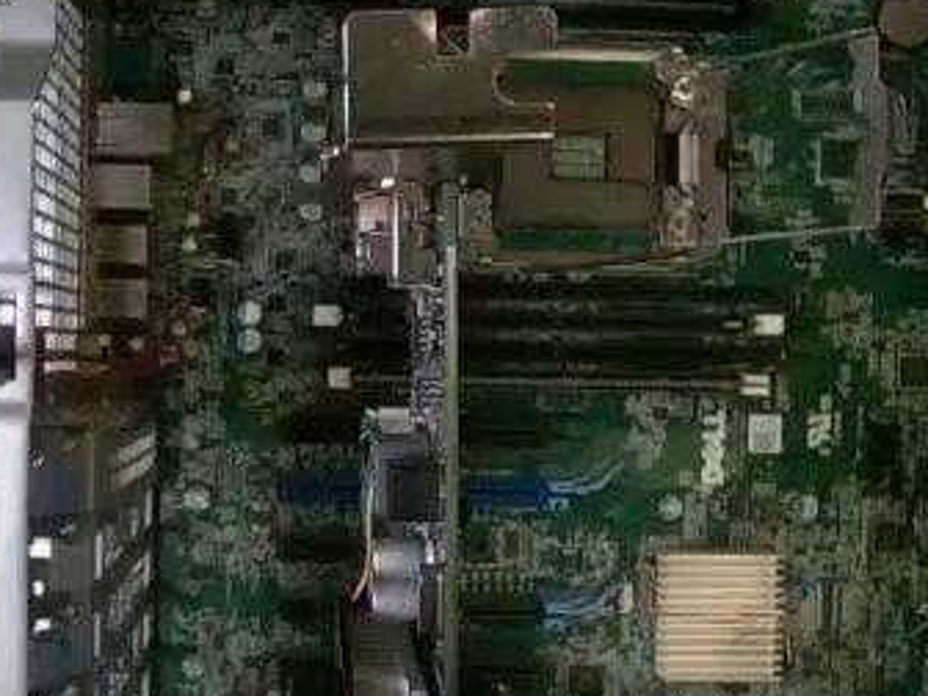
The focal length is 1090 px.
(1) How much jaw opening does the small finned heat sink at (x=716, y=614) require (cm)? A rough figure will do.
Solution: 4 cm.
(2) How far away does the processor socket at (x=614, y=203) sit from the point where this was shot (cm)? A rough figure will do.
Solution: 37 cm.
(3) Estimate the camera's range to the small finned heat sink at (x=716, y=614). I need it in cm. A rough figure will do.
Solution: 37 cm.
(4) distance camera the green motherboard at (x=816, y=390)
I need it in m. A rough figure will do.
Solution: 0.37 m.
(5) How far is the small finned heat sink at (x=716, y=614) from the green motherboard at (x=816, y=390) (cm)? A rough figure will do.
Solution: 8 cm.
